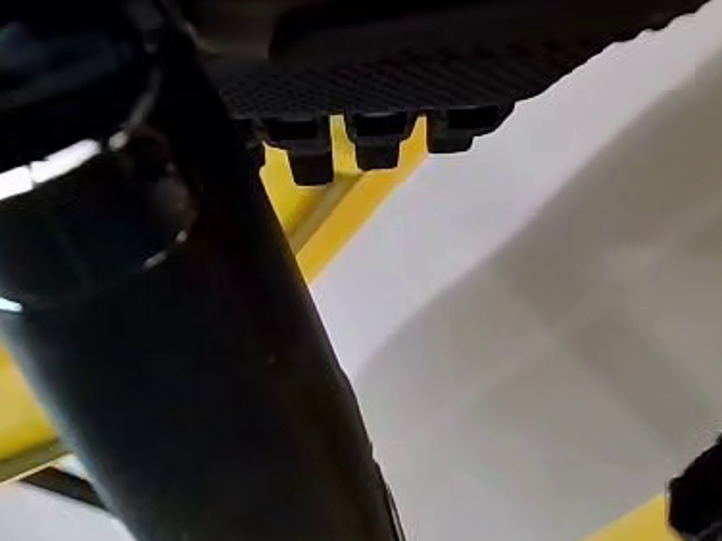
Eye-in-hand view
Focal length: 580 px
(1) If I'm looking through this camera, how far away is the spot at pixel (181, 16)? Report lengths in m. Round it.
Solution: Around 0.05 metres.
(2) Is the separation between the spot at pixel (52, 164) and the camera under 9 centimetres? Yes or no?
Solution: Yes
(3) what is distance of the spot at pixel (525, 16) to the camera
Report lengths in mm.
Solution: Somewhere near 57 millimetres.
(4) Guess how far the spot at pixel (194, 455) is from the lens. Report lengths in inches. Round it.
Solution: Roughly 2 inches from the viewpoint.
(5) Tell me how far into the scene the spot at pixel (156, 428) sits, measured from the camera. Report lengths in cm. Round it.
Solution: 6 centimetres from the camera.
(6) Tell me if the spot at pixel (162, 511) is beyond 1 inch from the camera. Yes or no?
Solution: Yes
